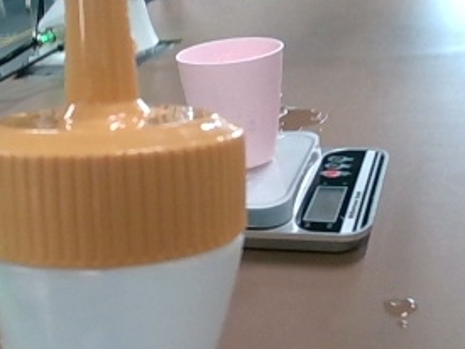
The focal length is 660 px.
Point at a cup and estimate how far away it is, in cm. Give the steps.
Position in the image: (230, 77)
Edges: (188, 103), (279, 103)
Apparent size = 279 - 188 = 91 px
Real size ≈ 6.5 cm
Depth = focal length * real size / apparent size = 660 * 6.5 / 91 = 47.1 cm
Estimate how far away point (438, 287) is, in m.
0.382
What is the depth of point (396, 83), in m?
0.739
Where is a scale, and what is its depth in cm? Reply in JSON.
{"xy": [313, 199], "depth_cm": 46.2}
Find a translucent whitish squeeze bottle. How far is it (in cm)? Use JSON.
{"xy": [107, 199], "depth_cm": 9.4}
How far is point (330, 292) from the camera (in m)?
0.395
